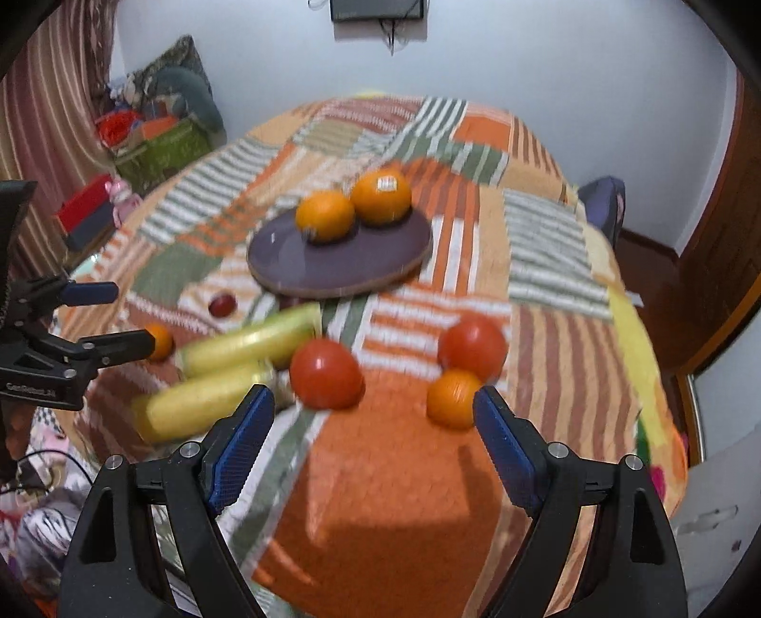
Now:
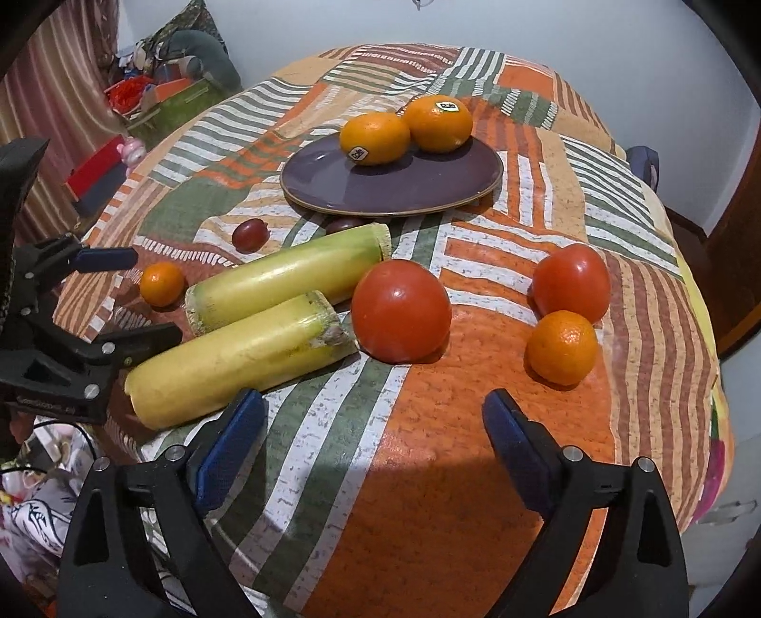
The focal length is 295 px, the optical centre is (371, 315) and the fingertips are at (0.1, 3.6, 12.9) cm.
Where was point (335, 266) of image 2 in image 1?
[279, 340]
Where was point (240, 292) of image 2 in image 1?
[213, 355]
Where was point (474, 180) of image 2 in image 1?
[404, 254]
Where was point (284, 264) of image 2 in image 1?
[243, 337]
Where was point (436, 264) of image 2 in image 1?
[361, 333]
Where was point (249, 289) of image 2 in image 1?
[219, 353]
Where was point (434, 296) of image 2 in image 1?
[348, 366]
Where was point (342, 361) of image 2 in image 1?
[284, 407]
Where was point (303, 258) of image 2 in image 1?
[256, 332]
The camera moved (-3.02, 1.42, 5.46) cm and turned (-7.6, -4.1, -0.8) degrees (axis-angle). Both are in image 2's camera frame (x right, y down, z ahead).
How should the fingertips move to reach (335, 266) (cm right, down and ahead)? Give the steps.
Match in image 1: (279, 340)
Lens distortion: small
Corrected for the turn = (279, 340) rotated by (7.6, 4.1, 0.8) degrees = (302, 300)
Disparity in y = 300 − 266 = 34 px
Pixels from centre = 300 − 315 = -15 px
Depth = (focal length × move down − pixels from centre × move ahead) / disparity = (295 × 1.42 − (-15) × 5.46) / 34 = (418.9 − (-81.9)) / 34 = 500.8 / 34 = 14.7 cm
Right of the camera = (x − centre x) × depth / focal length = (335 − 371) × 14.7 / 295 = -1.8 cm
Down from the camera = (y − centre y) × depth / focal length = (266 − 315) × 14.7 / 295 = -2.4 cm
Offset = (right, down, depth) − fingertips = (-1.8, -2.4, 14.7) − (0.1, 3.6, 12.9) = (-1.9, -6.0, 1.8) cm
Would the fingertips close on that exact spot? no
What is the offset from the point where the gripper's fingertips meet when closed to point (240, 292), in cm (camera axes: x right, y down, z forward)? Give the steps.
Match in image 1: (213, 355)
Lens distortion: too large to triangulate
Estimated depth ≈ 13.2 cm
Right of the camera ≈ -6.3 cm
Down from the camera ≈ -1.1 cm
Offset = (right, down, depth) − fingertips = (-6.3, -1.1, 13.2) − (0.1, 3.6, 12.9) = (-6.4, -4.7, 0.3) cm
Would the fingertips close on that exact spot? no
